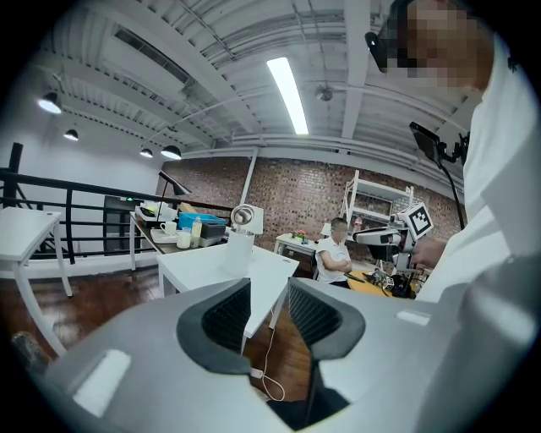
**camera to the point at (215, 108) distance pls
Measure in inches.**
86.3 inches

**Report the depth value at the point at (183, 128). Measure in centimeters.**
271.4 centimeters

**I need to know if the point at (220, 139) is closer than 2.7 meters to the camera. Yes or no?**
no

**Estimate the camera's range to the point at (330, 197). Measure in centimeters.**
241.4 centimeters

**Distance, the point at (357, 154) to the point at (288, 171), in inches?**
62.1 inches

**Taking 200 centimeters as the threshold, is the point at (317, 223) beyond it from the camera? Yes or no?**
yes

